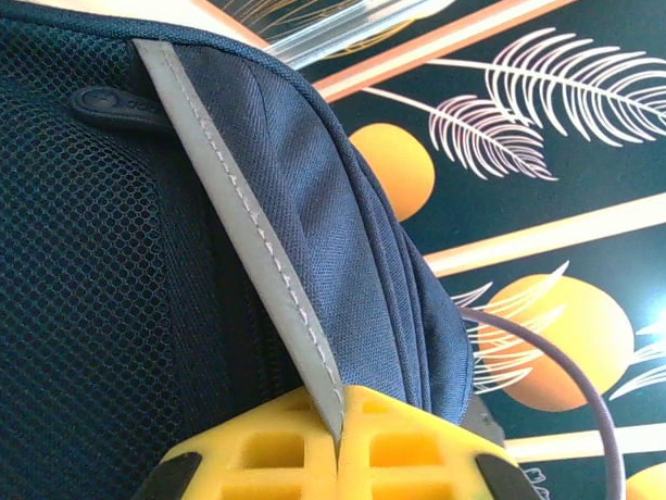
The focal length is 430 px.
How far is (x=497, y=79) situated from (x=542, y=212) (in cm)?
22.2

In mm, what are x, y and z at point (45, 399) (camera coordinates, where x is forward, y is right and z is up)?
(88, -60, -31)

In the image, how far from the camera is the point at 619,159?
25.27 inches

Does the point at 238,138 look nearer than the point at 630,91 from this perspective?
Yes

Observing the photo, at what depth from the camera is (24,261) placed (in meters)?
0.092

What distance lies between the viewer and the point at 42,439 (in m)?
0.087

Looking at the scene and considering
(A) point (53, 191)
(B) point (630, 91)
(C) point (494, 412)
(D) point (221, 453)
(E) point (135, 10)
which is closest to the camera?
(D) point (221, 453)

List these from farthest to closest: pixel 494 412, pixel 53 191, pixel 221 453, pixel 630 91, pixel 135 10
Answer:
pixel 494 412 → pixel 630 91 → pixel 135 10 → pixel 53 191 → pixel 221 453

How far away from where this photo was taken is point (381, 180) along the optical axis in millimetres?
759

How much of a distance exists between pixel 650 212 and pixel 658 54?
0.729 ft

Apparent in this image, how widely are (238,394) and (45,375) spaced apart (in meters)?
0.040

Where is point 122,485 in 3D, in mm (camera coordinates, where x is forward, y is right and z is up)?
(90, -45, -50)

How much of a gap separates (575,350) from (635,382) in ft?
0.315

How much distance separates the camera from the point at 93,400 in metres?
0.092

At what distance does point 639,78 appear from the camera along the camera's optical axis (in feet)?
2.034

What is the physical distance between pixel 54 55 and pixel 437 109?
678mm

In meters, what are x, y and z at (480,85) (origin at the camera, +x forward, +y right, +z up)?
(0.687, 0.236, 0.263)

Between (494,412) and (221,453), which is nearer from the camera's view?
(221,453)

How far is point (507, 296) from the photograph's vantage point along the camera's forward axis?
720 millimetres

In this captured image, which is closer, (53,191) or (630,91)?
(53,191)

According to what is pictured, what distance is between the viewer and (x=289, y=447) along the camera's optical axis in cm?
7.2

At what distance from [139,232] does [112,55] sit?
48 millimetres

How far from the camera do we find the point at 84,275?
0.097m
